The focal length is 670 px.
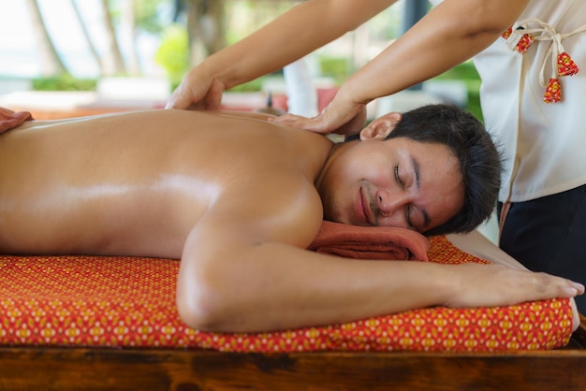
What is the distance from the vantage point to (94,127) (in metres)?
1.70

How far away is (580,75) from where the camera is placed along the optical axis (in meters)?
1.91

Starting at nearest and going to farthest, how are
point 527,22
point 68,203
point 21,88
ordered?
point 68,203, point 527,22, point 21,88

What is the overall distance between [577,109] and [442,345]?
98 cm

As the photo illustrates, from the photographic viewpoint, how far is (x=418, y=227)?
1.76 meters

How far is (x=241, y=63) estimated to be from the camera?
2074mm

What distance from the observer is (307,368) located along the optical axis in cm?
120

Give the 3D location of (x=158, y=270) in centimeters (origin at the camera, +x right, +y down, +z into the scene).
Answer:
(-31, 18, 157)

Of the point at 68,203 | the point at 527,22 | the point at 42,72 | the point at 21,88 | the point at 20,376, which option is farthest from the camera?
the point at 42,72

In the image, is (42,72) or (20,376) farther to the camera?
(42,72)

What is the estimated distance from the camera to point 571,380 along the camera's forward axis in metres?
1.27

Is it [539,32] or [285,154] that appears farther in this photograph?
[539,32]

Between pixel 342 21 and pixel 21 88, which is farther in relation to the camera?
pixel 21 88

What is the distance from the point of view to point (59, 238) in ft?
5.35

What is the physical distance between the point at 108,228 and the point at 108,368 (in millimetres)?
498

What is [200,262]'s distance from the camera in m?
1.18

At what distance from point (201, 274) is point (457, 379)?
51 centimetres

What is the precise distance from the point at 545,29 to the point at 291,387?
1.30m

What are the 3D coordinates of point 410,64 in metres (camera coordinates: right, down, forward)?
(0.29, -0.33, 1.67)

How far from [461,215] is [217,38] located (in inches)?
441

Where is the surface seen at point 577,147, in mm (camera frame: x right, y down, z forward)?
(811, -138, 1917)

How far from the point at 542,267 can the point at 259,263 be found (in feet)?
3.73

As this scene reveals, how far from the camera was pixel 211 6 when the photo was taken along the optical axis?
40.4 feet
